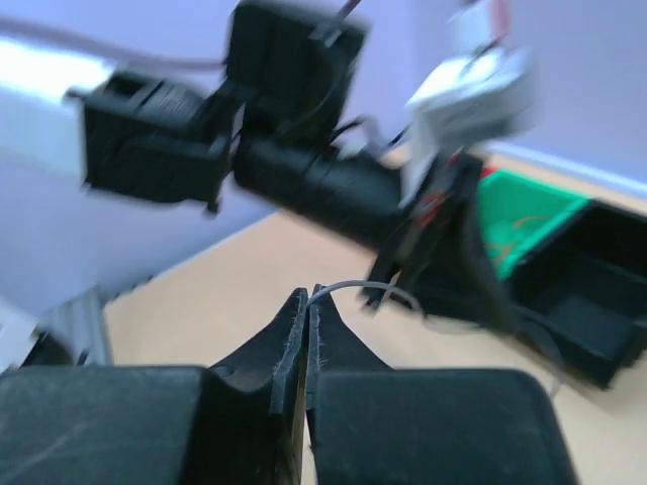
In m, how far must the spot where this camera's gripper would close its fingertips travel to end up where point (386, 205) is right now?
0.09

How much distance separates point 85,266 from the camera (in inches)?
25.90

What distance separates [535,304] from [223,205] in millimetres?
532

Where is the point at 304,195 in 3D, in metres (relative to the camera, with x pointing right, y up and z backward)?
(-0.012, 0.029, -0.233)

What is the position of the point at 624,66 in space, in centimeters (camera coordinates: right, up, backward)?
(38.6, 23.1, -50.9)

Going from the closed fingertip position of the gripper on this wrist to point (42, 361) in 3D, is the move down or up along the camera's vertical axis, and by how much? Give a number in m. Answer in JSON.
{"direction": "down", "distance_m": 0.093}

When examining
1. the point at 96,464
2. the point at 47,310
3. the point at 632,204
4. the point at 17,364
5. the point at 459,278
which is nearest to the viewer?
the point at 96,464

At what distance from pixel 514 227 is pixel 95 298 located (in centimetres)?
64.9

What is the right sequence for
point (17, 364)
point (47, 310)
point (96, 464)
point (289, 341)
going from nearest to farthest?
point (96, 464), point (289, 341), point (17, 364), point (47, 310)

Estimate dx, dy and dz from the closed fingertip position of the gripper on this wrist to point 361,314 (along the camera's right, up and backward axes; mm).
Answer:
(50, -66, -342)

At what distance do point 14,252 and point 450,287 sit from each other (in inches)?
25.59

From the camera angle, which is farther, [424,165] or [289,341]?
[424,165]

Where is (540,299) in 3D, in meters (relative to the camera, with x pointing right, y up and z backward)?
(0.239, -0.061, -0.441)

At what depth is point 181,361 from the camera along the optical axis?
1.645 ft

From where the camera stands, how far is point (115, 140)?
0.21 metres

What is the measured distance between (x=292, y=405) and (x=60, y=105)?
0.22 metres

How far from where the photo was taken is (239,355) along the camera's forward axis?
0.279 feet

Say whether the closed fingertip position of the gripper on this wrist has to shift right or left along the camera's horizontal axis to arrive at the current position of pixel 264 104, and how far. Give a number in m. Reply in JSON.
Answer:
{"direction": "left", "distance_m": 0.028}

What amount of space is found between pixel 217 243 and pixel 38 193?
0.951ft

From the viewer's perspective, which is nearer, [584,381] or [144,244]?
[584,381]

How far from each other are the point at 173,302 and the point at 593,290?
0.55 m

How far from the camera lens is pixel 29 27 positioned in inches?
19.42

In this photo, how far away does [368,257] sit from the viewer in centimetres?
57.0

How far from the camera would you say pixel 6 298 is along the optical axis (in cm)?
62.3

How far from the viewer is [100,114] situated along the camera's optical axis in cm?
20.2

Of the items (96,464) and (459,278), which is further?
(459,278)

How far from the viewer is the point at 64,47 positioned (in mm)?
518
